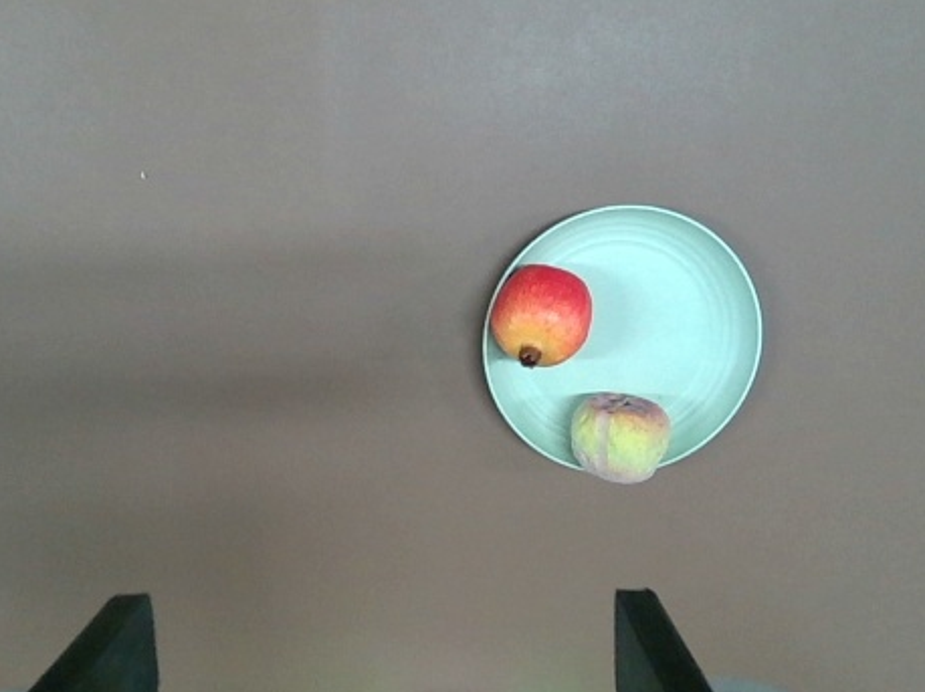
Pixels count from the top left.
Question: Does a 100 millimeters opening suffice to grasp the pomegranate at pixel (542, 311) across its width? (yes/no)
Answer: yes

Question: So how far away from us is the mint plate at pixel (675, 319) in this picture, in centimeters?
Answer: 63.5 centimeters

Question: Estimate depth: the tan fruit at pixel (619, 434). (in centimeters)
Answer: 59.2 centimeters

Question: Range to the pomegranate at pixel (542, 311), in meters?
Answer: 0.554 meters

